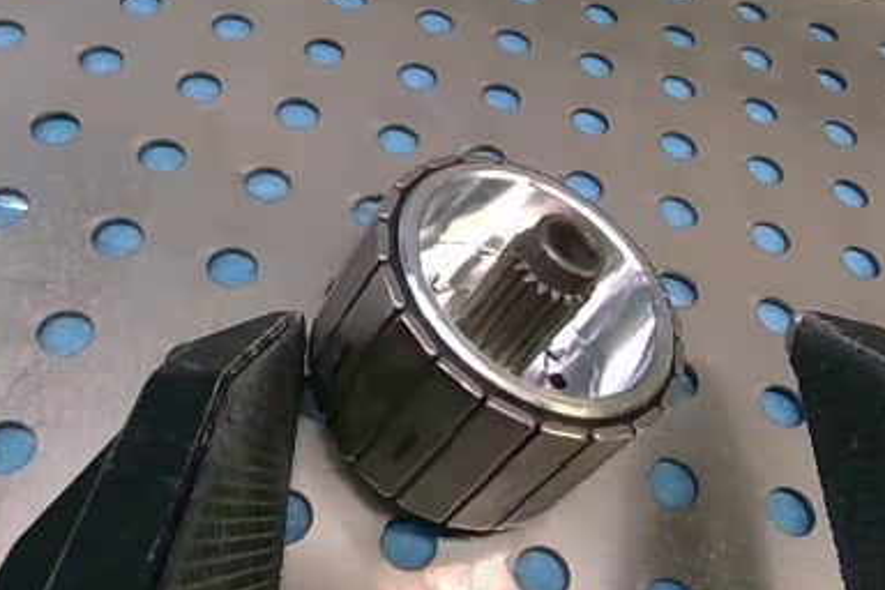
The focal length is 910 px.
Q1. Is the width of the metal roller at (x=501, y=342) above 2 cm?
A1. yep

